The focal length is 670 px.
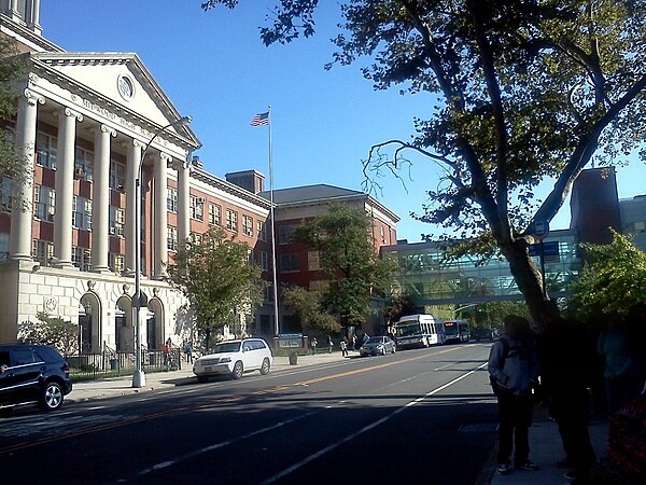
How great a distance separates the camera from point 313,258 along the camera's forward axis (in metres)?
77.8

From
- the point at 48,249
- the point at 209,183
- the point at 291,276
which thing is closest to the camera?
the point at 48,249

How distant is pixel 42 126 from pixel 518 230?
3542 cm

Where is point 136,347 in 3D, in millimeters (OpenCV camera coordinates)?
(-7864, 4419, 28109)

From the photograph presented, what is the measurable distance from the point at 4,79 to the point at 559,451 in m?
20.1

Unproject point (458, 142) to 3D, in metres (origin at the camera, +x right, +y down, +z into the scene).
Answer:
(2.96, -2.18, 14.61)

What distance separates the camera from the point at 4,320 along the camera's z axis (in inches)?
1453

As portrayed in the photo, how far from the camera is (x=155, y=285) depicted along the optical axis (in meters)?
48.3

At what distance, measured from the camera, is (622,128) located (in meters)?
17.1

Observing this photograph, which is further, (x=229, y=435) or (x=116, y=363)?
(x=116, y=363)

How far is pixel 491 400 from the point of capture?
16.5 metres

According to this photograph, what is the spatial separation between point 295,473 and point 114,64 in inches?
1668

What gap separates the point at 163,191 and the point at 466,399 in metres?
38.5

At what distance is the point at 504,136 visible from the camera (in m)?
13.8

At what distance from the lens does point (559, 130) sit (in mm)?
15898

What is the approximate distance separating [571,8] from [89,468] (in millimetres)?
12554

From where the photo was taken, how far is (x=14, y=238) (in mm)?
37188

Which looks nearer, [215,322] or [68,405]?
[68,405]

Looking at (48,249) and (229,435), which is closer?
(229,435)

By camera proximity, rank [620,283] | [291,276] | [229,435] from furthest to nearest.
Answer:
1. [291,276]
2. [620,283]
3. [229,435]

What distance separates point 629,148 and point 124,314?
36757 mm

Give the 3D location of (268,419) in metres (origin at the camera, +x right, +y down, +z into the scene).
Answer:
(-1.12, 3.66, 13.80)

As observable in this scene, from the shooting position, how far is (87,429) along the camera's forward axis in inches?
520
